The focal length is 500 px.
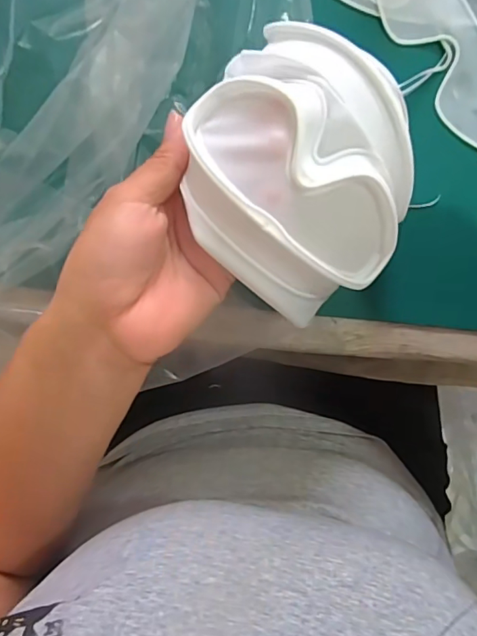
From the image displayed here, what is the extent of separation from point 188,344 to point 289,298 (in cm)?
8.0

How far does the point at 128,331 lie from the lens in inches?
9.05

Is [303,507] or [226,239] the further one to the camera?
[303,507]

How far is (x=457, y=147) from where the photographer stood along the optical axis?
301 millimetres

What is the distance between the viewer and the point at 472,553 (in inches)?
30.47

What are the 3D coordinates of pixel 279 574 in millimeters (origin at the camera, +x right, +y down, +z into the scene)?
(19, 118, 220)

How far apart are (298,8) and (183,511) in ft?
0.91

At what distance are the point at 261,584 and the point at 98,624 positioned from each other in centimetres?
6.9

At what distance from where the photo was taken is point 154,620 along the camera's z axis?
0.19m

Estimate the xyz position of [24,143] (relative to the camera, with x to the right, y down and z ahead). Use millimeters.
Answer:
(-116, -93, 282)

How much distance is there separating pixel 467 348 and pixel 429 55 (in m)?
0.18

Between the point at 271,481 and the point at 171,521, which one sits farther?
the point at 271,481

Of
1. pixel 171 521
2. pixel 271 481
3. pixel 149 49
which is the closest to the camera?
pixel 171 521

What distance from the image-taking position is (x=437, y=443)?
0.49 metres

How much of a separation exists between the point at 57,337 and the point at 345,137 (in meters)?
0.16

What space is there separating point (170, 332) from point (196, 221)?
0.05m

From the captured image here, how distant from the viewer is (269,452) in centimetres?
34.7

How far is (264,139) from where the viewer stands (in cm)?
21.8

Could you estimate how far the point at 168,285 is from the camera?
243mm

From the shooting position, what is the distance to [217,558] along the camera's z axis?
22.1 centimetres

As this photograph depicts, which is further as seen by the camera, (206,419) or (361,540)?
(206,419)

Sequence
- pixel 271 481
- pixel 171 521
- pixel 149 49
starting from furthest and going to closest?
pixel 271 481 → pixel 149 49 → pixel 171 521

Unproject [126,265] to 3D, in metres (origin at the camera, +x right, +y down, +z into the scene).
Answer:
(-0.050, -0.023, 0.225)
